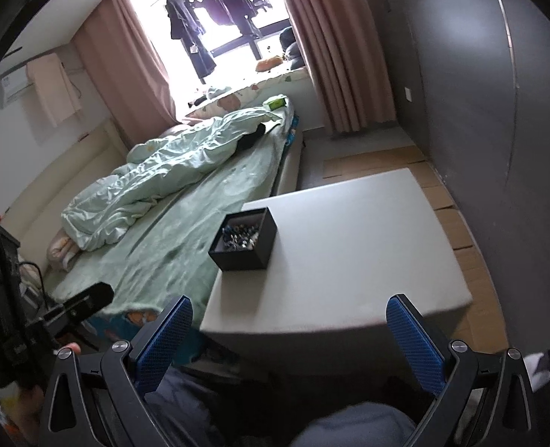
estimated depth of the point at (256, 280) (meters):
0.41
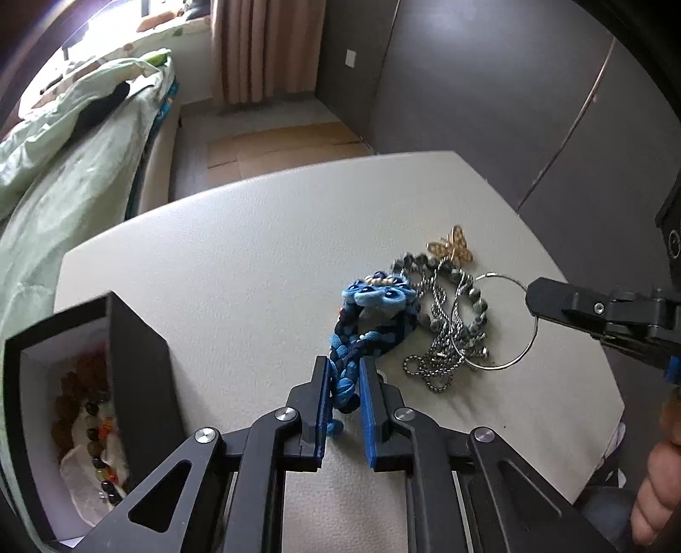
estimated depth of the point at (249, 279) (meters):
0.15
